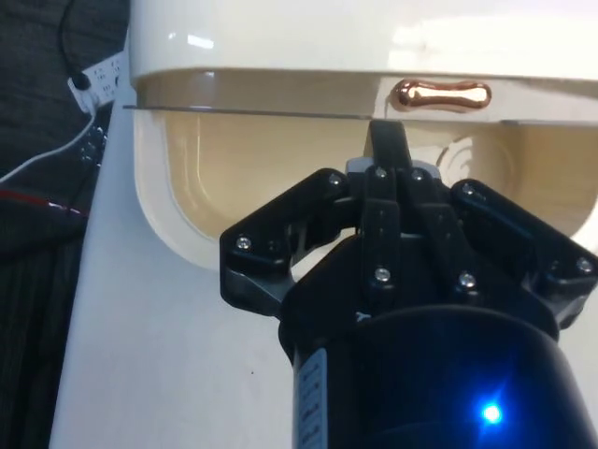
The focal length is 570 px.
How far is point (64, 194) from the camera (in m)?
1.324
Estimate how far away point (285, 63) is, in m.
0.258
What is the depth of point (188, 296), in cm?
54.6
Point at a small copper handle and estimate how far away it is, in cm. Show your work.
Position in the image: (412, 94)
Edges: (391, 95), (491, 97)
Apparent size = sqrt((491 - 391)**2 + (97 - 95)**2) = 100 px
Real size ~ 4.7 cm
Distance = focal length * real size / apparent size = 570 * 4.7 / 100 = 26.8 cm
